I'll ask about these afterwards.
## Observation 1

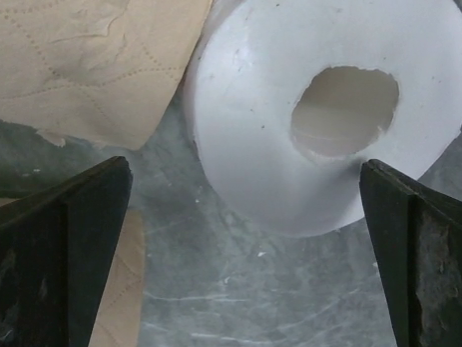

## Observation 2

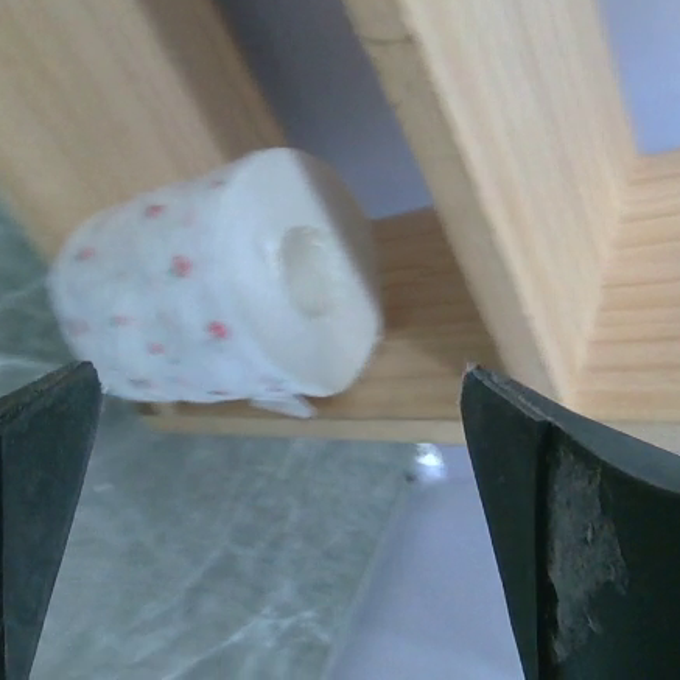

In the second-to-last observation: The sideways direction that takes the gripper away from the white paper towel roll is left.
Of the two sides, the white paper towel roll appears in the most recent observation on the left.
